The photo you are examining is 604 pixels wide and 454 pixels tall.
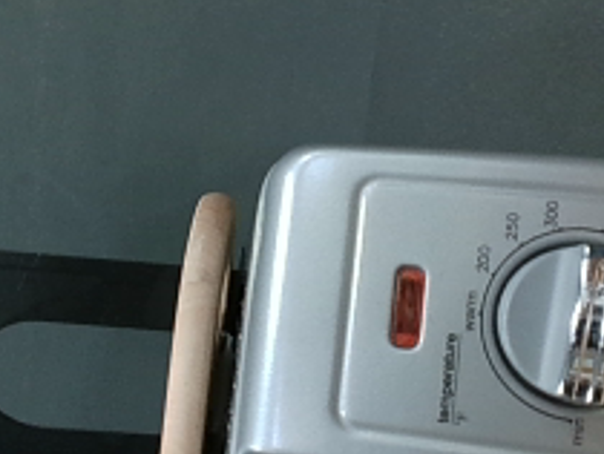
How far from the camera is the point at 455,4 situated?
0.459 meters

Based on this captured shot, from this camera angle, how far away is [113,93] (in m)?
0.474

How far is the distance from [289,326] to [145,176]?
285mm

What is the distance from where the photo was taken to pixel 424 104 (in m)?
0.466

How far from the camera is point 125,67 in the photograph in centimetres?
47.2

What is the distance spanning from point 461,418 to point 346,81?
0.965 ft

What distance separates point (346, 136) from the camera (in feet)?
1.542

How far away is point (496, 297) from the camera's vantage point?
0.202 metres

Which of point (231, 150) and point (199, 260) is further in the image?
point (231, 150)

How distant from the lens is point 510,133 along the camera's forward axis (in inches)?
18.31

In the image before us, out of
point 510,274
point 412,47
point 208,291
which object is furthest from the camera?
point 412,47

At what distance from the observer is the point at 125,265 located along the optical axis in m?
0.365

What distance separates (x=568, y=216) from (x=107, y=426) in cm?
35.7

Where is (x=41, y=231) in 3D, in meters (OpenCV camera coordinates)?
(-0.142, 0.002, 0.485)

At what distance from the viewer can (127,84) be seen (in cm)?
47.3

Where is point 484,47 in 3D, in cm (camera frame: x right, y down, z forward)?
(9.5, -9.3, 46.0)

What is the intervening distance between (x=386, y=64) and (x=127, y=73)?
137mm

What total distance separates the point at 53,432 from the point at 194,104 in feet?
0.604

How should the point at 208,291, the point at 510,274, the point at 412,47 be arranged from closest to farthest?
the point at 510,274 < the point at 208,291 < the point at 412,47

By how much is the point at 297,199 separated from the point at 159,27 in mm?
283

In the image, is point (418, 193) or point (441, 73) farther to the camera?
point (441, 73)

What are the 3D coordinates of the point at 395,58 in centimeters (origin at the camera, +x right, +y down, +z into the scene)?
(4.9, -8.8, 46.5)

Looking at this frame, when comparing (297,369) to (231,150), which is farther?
(231,150)
